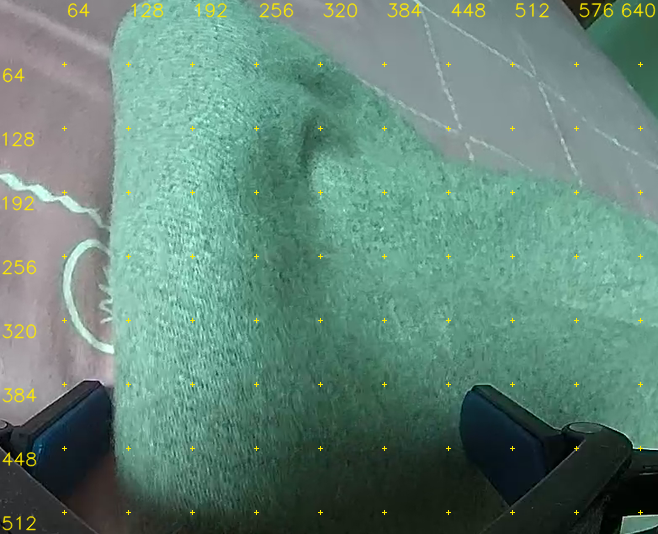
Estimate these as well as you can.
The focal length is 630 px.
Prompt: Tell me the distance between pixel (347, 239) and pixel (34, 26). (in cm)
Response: 13.2 centimeters

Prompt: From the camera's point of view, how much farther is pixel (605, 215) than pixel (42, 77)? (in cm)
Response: 7.0 centimeters

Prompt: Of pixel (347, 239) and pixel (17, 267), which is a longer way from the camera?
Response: Pixel (347, 239)

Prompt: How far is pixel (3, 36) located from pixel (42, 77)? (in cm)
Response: 2.3 centimeters

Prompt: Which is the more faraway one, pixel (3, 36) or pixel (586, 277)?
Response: Pixel (586, 277)

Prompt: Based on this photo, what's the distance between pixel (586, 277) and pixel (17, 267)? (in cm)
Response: 19.4 centimeters

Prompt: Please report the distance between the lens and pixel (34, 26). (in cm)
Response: 19.1 centimeters

